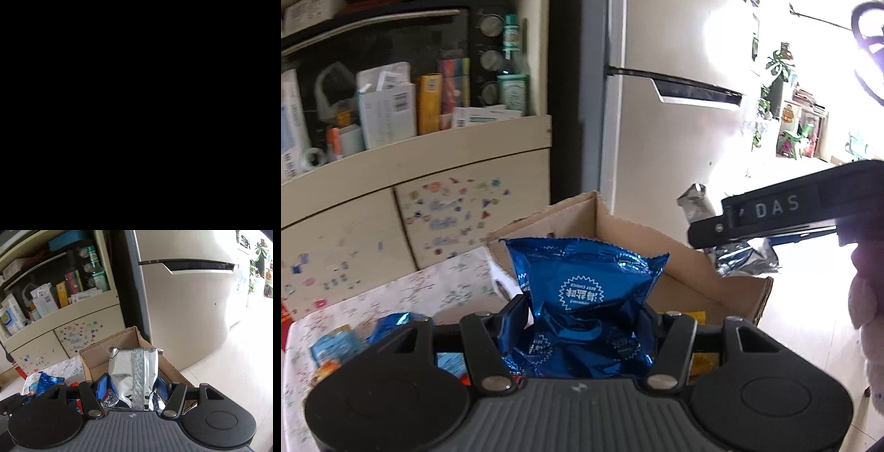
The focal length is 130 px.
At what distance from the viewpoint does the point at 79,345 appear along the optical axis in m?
0.474

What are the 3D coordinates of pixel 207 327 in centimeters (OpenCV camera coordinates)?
(36.4, -9.5, 53.2)

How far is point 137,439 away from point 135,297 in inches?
19.47

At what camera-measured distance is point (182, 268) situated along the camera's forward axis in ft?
1.104

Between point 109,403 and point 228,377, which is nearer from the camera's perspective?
point 109,403

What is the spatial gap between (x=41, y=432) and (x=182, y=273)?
18.09 inches

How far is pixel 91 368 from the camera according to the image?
15.44 inches

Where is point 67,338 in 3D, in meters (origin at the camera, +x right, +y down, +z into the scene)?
(-0.246, -0.031, 0.439)

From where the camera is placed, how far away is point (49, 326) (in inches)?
15.16

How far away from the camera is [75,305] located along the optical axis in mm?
388

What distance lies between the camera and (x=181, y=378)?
0.249m

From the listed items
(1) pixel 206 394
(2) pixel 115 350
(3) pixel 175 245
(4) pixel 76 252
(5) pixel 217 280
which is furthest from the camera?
(5) pixel 217 280

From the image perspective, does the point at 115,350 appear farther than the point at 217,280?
No

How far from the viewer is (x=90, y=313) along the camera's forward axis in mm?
423

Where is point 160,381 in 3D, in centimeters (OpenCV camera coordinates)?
(2.6, 3.2, 11.3)

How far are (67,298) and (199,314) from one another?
20.44 inches

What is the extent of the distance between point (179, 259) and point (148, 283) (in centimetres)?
13.6

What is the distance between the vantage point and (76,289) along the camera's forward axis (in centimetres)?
42.0

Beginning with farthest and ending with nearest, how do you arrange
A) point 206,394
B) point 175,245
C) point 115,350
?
point 175,245
point 115,350
point 206,394

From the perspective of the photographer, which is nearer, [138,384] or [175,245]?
[138,384]

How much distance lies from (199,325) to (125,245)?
44.5 cm

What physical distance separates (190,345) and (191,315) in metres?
0.163

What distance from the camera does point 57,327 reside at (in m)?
0.399
